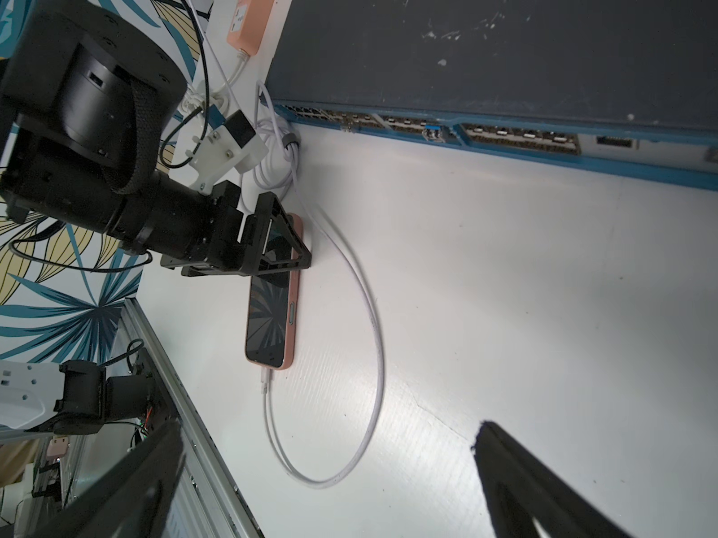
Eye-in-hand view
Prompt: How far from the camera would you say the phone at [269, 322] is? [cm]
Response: About 30.8 centimeters from the camera.

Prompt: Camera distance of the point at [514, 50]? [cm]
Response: About 16.4 centimeters.

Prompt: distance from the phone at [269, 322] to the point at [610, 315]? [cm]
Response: About 26.2 centimeters, straight-line.

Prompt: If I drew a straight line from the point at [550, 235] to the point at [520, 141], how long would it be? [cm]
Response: The distance is about 5.2 centimeters.

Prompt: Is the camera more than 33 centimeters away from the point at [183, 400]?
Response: Yes

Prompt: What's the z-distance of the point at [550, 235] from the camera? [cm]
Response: The point at [550, 235] sits about 18.2 centimeters away.

